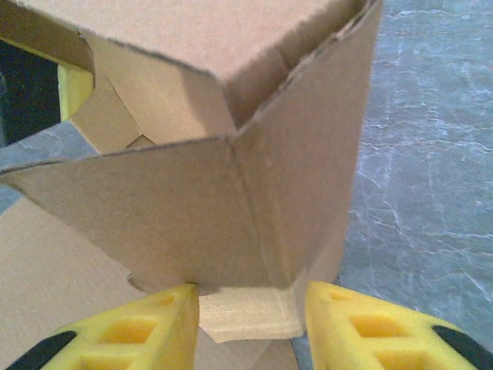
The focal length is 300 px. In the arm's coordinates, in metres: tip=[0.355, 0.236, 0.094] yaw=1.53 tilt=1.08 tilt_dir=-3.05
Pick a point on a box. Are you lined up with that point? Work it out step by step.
Box: pixel (259, 203)
Going straight down, the gripper lands at: (250, 295)
Error right in the image: about 0.013 m
Error up in the image: about 0.007 m
Image right, in the arm's axes = (cos(yaw), sin(yaw)) = (cos(1.53), sin(1.53)) = (0.041, 0.999)
Image up, in the arm's axes = (-sin(yaw), cos(yaw)) = (-0.999, 0.041)
Move = error right * image right + error up * image up = 0.013 * (0.041, 0.999) + 0.007 * (-0.999, 0.041) = (-0.006, 0.013) m
Target = tip + move = (0.355, 0.236) + (-0.006, 0.013) = (0.349, 0.249) m
Distance to move = sqrt((-0.006)^2 + 0.013^2) = 0.014 m
Lined up (within 0.02 m)? 0.014 < 0.02, so yes
